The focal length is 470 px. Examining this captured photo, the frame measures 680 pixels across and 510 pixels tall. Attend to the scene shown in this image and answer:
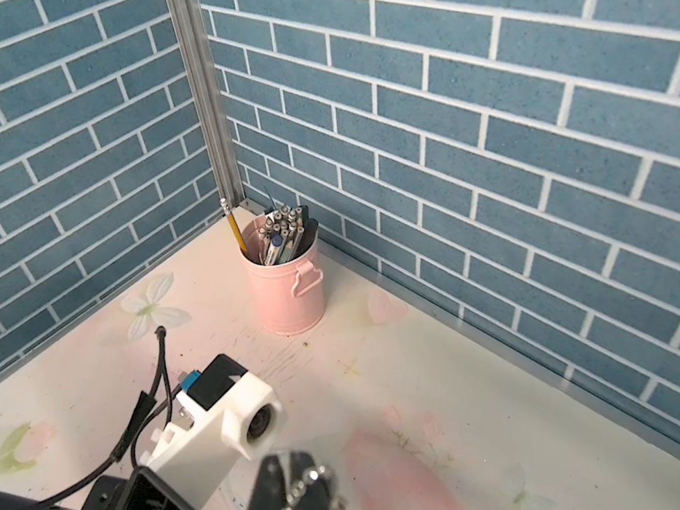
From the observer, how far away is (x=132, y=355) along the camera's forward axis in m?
0.585

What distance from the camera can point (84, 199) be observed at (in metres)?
0.617

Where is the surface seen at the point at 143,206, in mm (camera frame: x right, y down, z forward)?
(-313, -71, 702)

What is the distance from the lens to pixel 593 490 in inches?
18.78

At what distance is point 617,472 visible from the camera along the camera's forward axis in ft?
1.595

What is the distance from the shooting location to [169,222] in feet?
2.478

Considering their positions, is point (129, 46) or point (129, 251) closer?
point (129, 46)

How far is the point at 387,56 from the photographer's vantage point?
465mm

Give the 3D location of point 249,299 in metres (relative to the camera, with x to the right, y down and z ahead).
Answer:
(-0.128, 0.055, 0.641)

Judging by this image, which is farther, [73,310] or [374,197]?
[73,310]

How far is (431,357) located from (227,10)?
481 millimetres

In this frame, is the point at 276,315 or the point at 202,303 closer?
the point at 276,315

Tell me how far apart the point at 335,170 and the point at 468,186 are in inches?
7.49

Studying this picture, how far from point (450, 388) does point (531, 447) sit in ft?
0.287

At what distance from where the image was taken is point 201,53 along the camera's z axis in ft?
2.133

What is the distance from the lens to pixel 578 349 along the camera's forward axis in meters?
0.527

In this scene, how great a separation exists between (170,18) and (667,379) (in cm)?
68.6

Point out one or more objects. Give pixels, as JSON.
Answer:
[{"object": "necklace", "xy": [297, 490]}]
